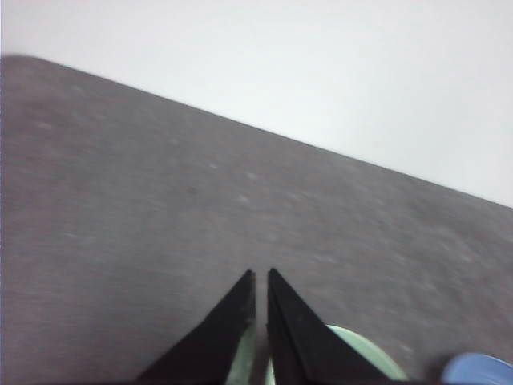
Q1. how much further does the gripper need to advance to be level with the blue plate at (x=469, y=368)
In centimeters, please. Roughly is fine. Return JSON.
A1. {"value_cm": 21}

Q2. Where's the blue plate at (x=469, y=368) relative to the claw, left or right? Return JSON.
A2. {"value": "right"}

